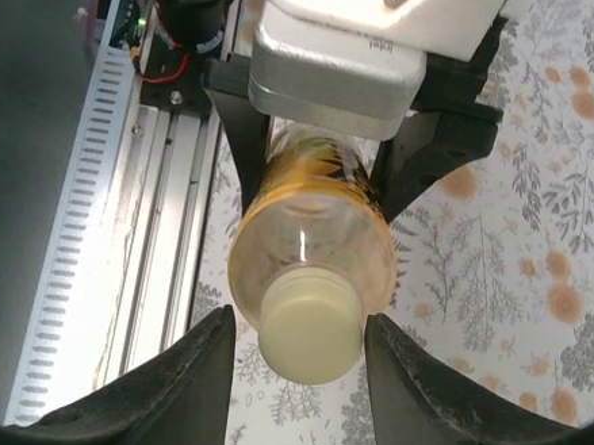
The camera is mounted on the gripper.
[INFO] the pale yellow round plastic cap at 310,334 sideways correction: right: 3 mm
